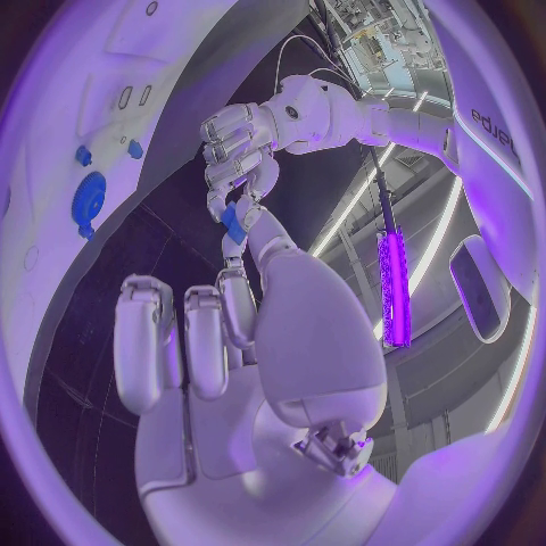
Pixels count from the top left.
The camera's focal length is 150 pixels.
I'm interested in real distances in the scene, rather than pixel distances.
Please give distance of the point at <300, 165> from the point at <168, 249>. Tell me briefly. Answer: 37.8 inches or so.
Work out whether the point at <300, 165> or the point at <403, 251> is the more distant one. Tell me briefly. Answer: That's the point at <300, 165>.
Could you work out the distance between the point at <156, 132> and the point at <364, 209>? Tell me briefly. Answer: Approximately 144.0 inches.
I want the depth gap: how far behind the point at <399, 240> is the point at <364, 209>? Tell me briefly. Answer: Close to 94.4 inches.
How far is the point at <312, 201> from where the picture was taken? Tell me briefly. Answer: The camera is 45.5 inches from the point at <312, 201>.
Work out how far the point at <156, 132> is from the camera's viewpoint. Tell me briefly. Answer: I'd estimate 7.8 inches.
